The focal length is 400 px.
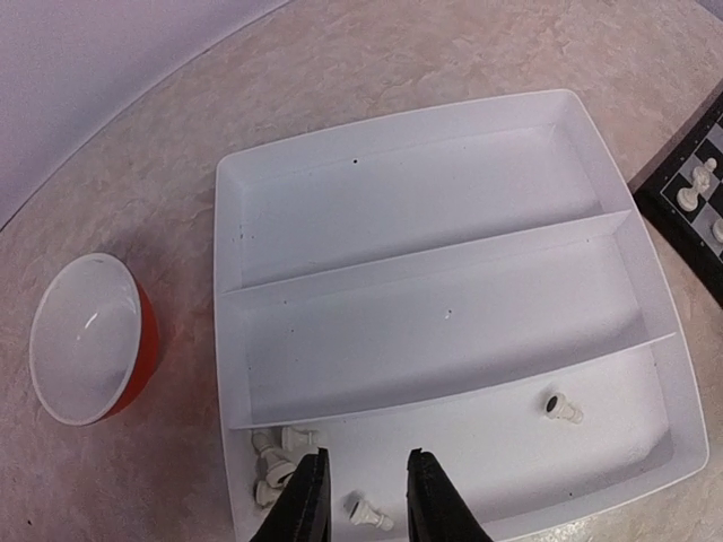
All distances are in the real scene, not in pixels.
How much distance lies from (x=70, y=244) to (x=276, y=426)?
0.916ft

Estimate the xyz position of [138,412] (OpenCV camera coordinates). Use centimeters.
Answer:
(-16.3, 10.3, 24.7)

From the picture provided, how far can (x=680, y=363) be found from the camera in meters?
0.17

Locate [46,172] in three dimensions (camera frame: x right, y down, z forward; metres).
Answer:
(-0.400, -0.126, 0.384)

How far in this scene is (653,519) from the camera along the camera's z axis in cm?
16.8

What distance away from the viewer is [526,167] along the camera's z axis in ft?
0.87

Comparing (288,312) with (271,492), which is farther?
(288,312)

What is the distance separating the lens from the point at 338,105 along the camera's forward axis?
1.030 ft

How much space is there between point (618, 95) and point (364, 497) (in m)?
0.37

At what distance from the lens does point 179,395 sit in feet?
0.81

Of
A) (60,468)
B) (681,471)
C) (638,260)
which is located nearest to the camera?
(681,471)

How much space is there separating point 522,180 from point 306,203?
0.507 ft

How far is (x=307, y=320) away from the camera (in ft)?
0.82

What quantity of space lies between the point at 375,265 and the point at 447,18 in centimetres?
28.3

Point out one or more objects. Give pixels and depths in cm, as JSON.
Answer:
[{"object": "bowl", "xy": [90, 339], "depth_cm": 25.1}, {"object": "white tray", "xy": [429, 328], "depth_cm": 23.6}]

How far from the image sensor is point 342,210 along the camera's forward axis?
0.900 ft

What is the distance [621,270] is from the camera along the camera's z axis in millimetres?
227

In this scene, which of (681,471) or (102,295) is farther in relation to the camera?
(102,295)
